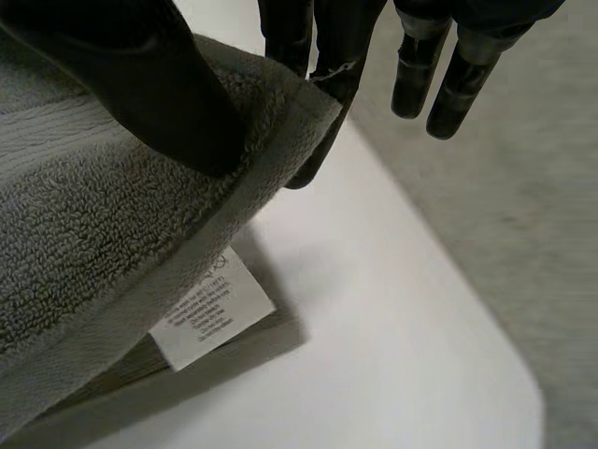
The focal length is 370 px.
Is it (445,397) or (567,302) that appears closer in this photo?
(445,397)

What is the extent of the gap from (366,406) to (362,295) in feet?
0.38

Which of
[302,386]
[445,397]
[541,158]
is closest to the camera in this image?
[302,386]

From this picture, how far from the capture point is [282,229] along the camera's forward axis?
39.7 cm

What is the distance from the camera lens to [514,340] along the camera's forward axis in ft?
1.85

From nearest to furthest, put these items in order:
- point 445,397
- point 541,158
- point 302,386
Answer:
point 302,386 < point 445,397 < point 541,158

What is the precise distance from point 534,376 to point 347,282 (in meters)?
0.38

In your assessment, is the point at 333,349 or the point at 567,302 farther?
the point at 567,302

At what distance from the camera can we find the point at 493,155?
1.765 feet

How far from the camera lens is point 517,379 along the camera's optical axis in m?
0.52

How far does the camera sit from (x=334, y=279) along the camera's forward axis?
0.40 m

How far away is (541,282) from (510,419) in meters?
0.20

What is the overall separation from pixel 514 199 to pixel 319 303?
357 millimetres

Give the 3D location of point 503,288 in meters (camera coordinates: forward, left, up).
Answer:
(0.561, -0.318, -0.103)

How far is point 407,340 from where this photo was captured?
1.360ft

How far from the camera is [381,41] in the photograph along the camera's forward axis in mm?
602

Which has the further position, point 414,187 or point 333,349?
point 414,187

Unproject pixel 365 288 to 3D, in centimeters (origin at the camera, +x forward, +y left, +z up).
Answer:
(42.1, -8.0, -7.7)

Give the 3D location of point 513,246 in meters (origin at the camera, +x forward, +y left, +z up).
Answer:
(0.543, -0.323, -0.037)

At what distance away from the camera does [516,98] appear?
50.9 cm

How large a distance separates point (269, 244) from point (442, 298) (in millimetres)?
281

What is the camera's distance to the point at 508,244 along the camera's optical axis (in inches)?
21.52

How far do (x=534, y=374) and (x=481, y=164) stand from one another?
330 millimetres
